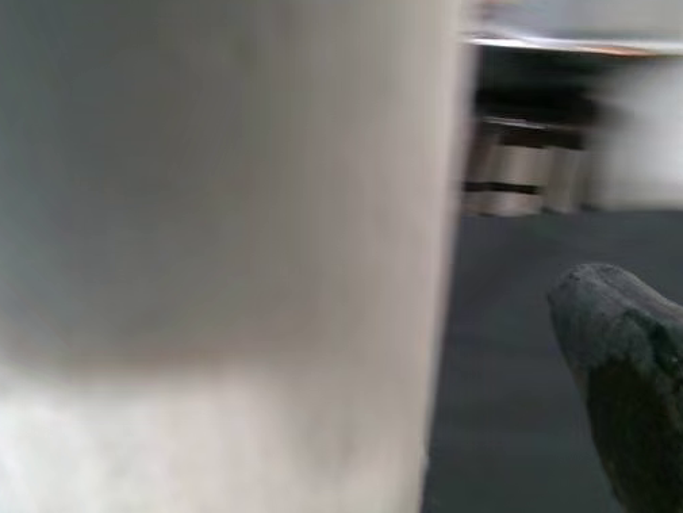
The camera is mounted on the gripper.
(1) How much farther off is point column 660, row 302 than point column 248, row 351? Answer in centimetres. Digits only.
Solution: 2.2
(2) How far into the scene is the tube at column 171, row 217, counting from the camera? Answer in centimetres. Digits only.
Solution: 5.0
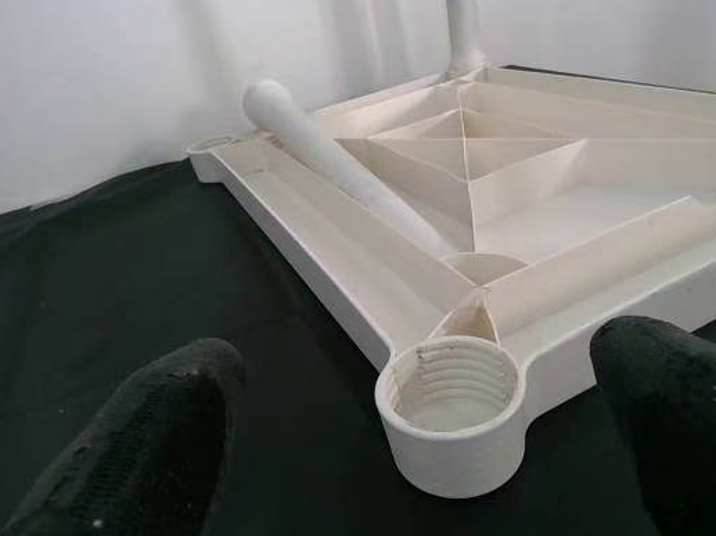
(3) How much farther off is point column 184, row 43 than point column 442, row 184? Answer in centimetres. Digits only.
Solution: 24.3
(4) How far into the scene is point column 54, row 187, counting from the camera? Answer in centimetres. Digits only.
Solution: 63.2
